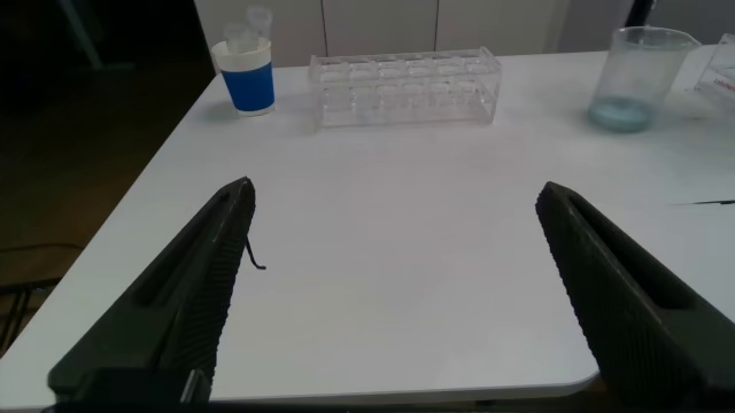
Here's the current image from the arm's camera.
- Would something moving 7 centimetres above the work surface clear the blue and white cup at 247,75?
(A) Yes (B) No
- B
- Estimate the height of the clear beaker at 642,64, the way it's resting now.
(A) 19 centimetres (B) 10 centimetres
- B
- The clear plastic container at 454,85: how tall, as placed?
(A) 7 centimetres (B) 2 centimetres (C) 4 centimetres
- A
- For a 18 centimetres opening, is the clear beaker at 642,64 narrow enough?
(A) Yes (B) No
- A
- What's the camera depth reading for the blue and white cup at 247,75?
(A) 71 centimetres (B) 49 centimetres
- B
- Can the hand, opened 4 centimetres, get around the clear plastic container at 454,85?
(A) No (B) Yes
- A
